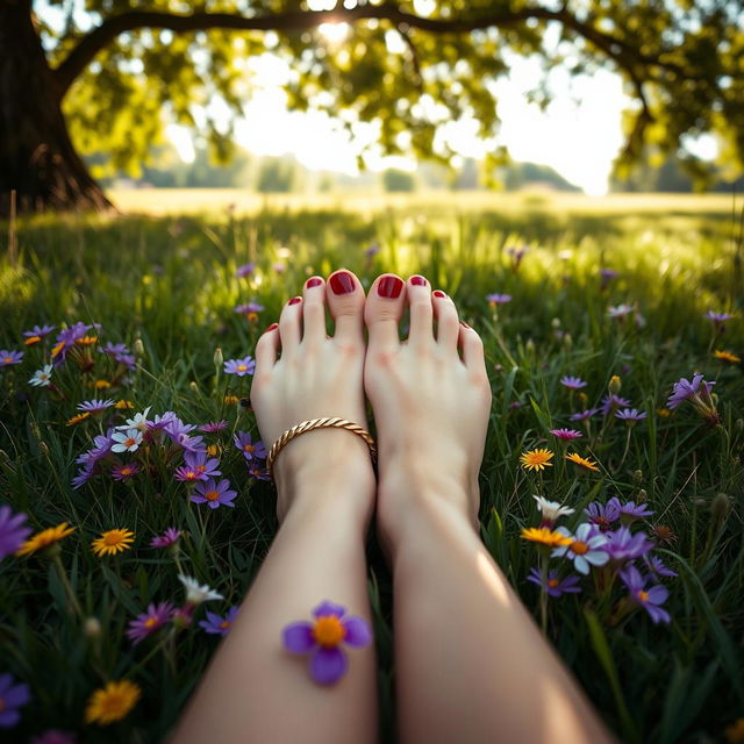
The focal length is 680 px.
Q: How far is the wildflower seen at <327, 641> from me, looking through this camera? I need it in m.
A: 0.330
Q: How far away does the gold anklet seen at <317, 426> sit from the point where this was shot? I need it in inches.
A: 20.0
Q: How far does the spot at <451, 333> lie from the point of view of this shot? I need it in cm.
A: 61.3
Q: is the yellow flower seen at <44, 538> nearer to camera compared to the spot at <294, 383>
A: yes
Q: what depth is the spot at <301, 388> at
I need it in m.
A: 0.557
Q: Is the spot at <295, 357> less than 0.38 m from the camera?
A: no
